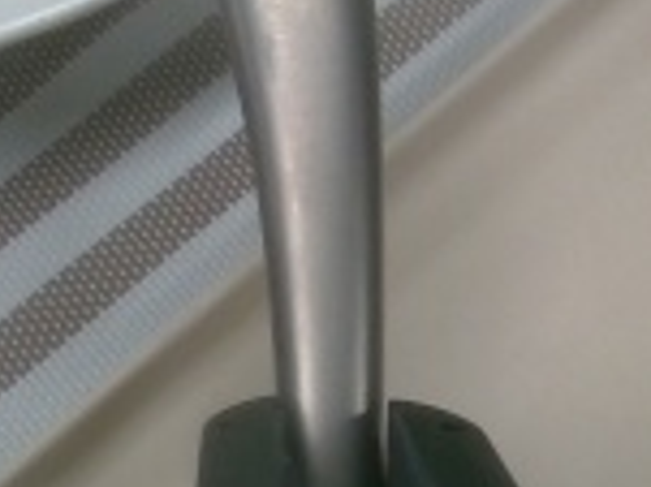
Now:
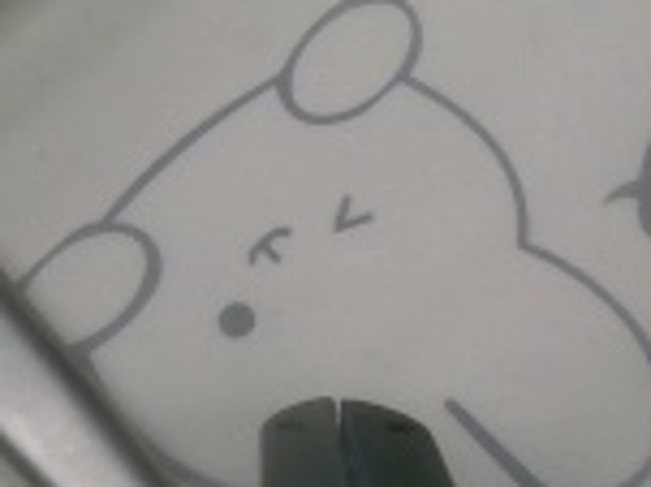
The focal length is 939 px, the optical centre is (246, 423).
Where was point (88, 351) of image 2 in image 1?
out of view
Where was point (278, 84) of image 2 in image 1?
out of view
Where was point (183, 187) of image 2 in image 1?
out of view
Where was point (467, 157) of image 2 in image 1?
out of view
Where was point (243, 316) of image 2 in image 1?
out of view
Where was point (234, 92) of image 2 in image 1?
out of view
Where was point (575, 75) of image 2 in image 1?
out of view
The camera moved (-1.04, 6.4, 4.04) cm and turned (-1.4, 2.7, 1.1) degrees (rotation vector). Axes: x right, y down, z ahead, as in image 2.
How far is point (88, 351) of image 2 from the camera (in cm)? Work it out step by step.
Same point in image 1: out of view, so can't triangulate
Depth by eye ≈ 11.7 cm
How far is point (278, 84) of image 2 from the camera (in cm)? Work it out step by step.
Same point in image 1: out of view, so can't triangulate
Depth by eye ≈ 12.3 cm
